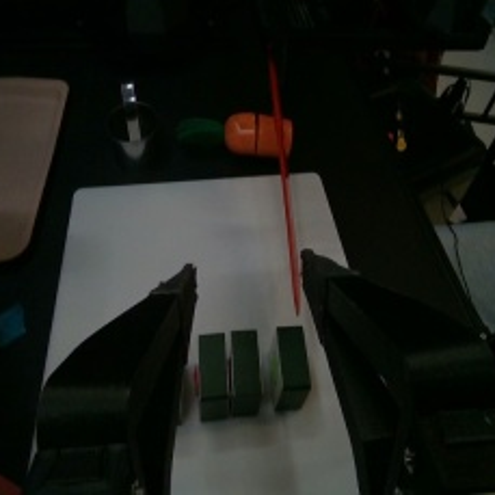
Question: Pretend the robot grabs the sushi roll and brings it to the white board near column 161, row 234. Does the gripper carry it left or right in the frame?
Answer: left

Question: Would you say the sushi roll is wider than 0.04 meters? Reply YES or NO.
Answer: NO.

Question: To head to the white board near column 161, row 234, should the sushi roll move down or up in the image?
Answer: up

